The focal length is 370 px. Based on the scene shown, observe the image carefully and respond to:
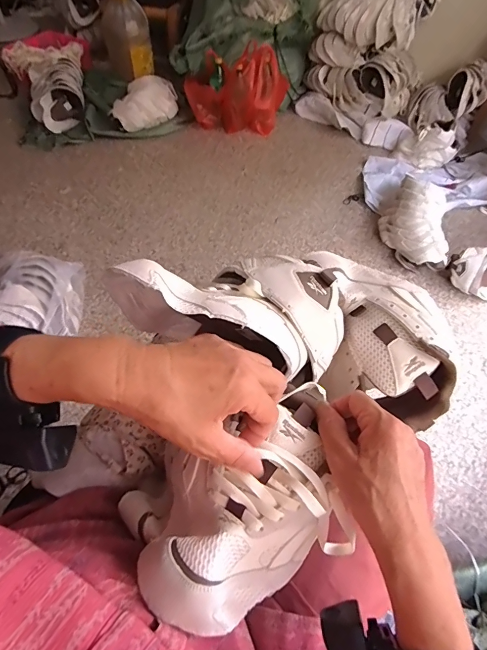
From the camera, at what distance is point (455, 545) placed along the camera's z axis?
74.8 centimetres

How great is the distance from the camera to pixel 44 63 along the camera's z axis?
1.54 m

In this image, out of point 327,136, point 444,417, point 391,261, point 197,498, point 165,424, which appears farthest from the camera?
point 327,136

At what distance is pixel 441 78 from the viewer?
177.1cm

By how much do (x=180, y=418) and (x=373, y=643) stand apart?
0.657 feet

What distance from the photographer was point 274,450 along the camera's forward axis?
0.979 feet

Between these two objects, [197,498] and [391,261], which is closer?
[197,498]

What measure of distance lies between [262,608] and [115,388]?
0.825 feet

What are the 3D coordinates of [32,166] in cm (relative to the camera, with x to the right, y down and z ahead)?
(-78.1, -58.5, 137.8)

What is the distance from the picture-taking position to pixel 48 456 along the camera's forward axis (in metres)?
0.25

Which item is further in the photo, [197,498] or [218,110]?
[218,110]

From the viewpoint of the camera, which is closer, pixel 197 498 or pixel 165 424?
pixel 165 424

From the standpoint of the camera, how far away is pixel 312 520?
29.7 cm

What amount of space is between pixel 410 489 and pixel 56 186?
4.747ft

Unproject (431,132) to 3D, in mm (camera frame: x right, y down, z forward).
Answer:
(723, -741, 1433)

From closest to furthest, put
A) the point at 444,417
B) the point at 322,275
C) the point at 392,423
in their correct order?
1. the point at 392,423
2. the point at 322,275
3. the point at 444,417

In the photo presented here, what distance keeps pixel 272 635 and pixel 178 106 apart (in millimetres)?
1796

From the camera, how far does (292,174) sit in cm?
145.6

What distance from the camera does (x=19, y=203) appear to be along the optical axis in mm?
1254

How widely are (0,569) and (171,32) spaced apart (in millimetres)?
2080

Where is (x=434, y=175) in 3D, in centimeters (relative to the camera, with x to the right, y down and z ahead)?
(72.2, -56.7, 141.3)

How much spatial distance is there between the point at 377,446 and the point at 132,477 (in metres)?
0.26

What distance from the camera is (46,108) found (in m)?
1.43
